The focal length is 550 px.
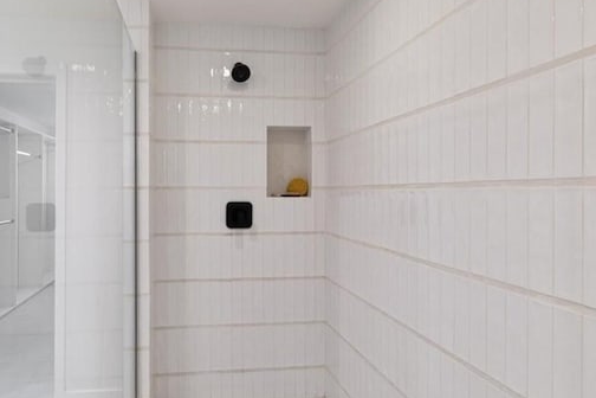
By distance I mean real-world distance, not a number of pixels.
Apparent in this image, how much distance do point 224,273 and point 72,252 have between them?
6.65ft

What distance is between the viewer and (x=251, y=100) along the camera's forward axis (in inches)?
140

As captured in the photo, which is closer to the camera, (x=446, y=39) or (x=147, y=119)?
(x=446, y=39)

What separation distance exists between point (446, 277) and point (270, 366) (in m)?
1.99

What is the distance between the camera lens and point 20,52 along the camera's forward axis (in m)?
1.05

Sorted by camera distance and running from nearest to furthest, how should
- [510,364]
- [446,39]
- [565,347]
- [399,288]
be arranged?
[565,347]
[510,364]
[446,39]
[399,288]

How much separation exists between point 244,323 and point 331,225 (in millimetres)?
855

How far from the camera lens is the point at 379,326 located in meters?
2.58

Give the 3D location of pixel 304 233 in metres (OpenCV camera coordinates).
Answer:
(0.04, 0.23, 3.61)

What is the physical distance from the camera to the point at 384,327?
2499 millimetres

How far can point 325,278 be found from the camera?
361 cm

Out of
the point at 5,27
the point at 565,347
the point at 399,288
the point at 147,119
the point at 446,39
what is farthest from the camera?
the point at 147,119

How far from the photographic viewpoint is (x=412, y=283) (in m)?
2.19

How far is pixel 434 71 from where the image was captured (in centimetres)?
199

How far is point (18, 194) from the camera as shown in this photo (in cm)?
104

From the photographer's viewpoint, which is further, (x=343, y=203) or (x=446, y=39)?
(x=343, y=203)

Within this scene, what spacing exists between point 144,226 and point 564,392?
2.38 m

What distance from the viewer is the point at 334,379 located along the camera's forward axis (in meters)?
3.39

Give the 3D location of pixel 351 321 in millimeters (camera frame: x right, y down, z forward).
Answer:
(298, 679, 3032)

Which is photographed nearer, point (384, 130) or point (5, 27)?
point (5, 27)

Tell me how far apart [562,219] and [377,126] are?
140 centimetres

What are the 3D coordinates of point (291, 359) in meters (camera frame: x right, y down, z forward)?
(-0.04, 1.06, 3.59)

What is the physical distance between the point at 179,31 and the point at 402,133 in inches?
72.5
